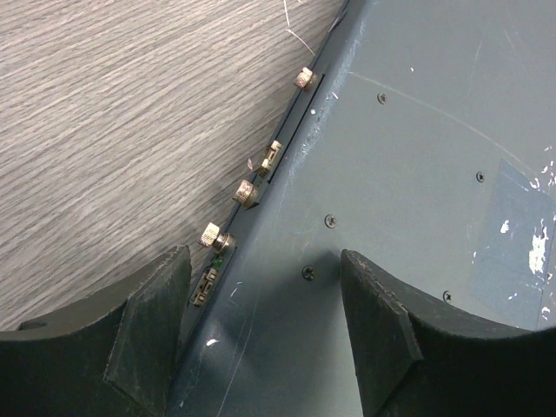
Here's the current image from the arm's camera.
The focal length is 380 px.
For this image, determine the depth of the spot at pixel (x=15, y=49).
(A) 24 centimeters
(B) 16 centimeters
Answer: (B)
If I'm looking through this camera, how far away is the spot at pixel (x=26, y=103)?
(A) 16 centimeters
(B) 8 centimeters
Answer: (A)
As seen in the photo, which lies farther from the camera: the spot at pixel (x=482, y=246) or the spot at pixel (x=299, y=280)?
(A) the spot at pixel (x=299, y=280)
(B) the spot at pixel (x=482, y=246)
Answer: (B)
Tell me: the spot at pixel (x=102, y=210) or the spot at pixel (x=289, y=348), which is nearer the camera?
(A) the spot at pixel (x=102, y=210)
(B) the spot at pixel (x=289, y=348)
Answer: (B)
